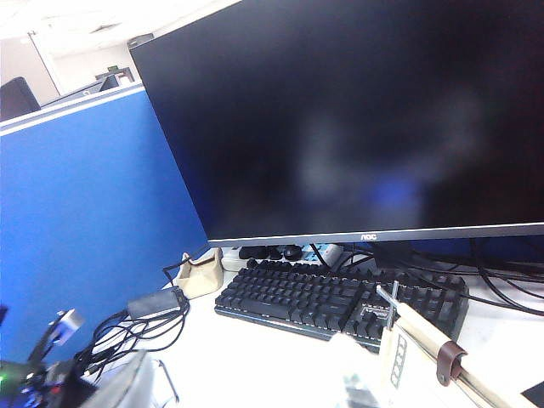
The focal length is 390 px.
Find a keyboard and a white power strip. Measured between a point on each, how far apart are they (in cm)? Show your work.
Keyboard: at (303, 299), depth ≈ 64.8 cm
White power strip: at (331, 251), depth ≈ 77.9 cm
Difference in the image plane ≈ 9.3 cm
Depth difference = 77.9 − 64.8 = 13.1 cm
Straight-line distance = √(difference in the image plane² + depth difference²) = √(9.3² + 13.1²) = 16.1 cm
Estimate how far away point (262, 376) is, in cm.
57.6
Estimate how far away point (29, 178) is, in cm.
70.3
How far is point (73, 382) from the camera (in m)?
0.457
